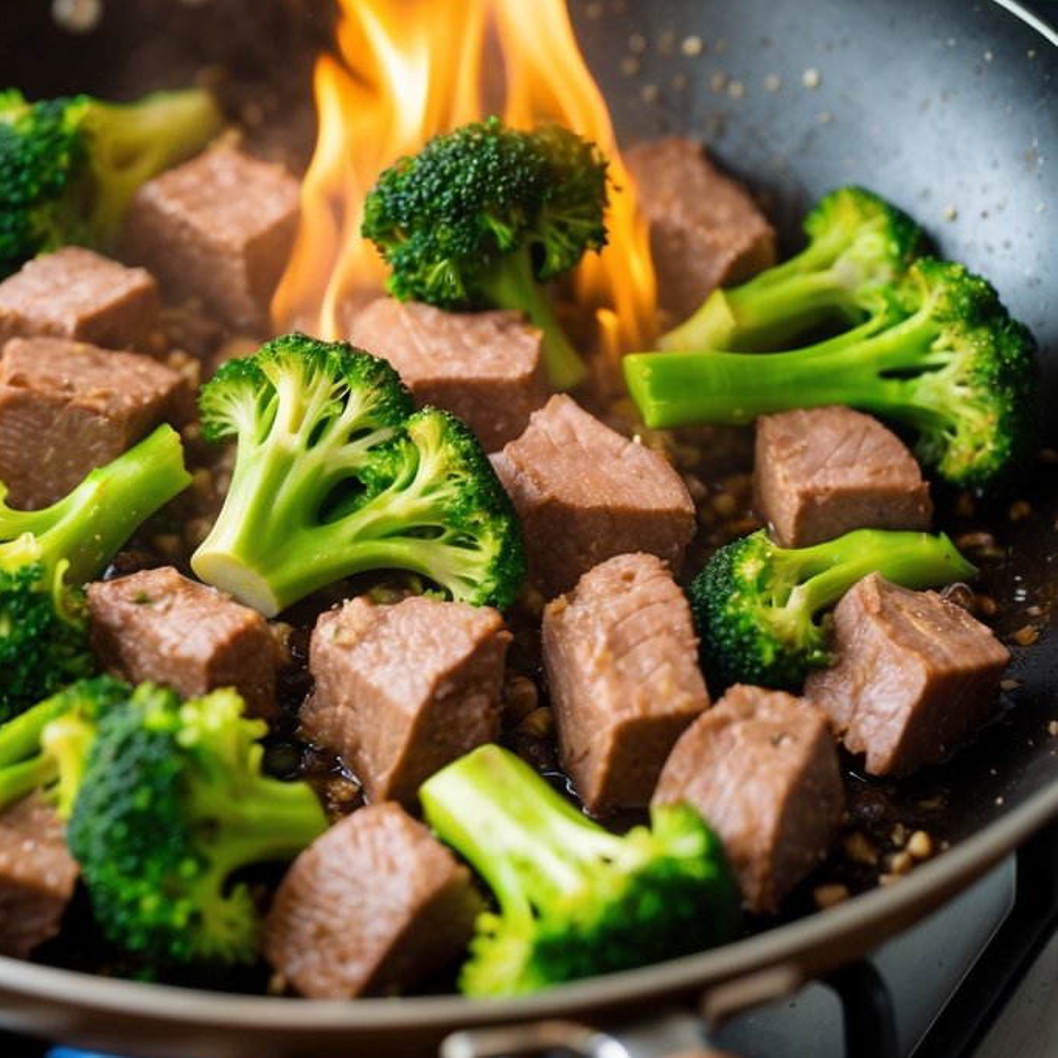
1. I want to know how far the browned meat cube near x=620, y=678 is from the camera. A rough figure will do.
55 centimetres.
2. At what distance from the camera does the orange flame near x=418, y=2 appear? A rough figure will do.
70 centimetres.
3. Is distance camera to the surface at x=577, y=459 smaller than 150 centimetres? Write 1 for yes and 0 for no.
1
